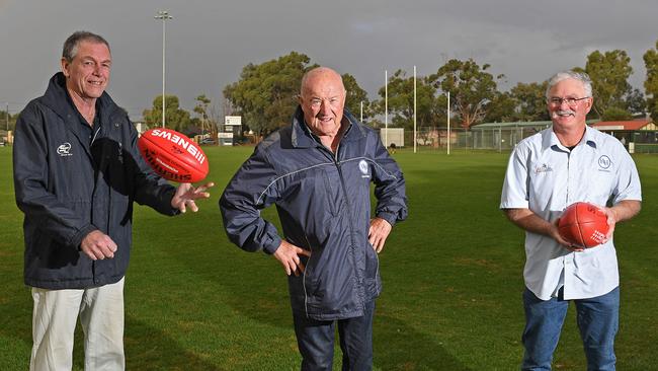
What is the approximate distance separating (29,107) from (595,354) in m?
3.36

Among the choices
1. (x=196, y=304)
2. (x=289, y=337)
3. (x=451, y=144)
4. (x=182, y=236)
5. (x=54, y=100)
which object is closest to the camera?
(x=54, y=100)

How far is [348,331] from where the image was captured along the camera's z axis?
3.67 m

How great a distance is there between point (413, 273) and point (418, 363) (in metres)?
3.37

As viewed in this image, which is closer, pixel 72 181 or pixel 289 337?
pixel 72 181

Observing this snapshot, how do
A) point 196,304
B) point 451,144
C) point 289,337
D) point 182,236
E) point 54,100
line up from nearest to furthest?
point 54,100 < point 289,337 < point 196,304 < point 182,236 < point 451,144

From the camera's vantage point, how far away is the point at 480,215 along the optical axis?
14.4 m

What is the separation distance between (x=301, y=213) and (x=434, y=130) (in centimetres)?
7418

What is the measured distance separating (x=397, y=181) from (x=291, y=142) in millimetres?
713

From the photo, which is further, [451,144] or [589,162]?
[451,144]

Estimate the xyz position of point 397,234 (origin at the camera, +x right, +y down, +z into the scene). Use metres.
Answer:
(1.17, 0.84, 11.74)

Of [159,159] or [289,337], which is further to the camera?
[289,337]

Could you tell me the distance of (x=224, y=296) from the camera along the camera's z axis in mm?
7410

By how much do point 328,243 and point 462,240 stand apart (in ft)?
26.1

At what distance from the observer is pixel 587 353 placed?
12.9ft

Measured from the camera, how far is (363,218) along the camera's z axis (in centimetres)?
357

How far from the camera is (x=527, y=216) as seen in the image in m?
3.89

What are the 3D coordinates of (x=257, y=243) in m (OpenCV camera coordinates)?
(-0.36, 0.29, 3.46)

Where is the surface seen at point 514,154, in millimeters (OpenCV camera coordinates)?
(1096, -182, 4047)

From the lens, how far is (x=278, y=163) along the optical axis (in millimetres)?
3459

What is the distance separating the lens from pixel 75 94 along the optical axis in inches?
147

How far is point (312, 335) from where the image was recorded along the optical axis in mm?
3607

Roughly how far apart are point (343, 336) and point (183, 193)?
3.99ft
